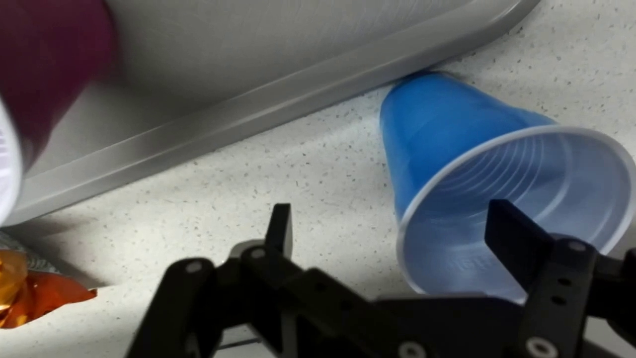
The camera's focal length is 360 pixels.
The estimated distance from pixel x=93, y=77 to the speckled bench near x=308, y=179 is 14.2 centimeters.
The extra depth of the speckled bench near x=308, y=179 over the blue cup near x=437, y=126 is 10.7 centimeters.
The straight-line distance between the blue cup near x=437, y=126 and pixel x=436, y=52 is 7.1 centimeters.
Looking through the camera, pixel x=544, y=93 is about 24.3 centimeters away.
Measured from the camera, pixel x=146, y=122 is 22.3 centimeters away.
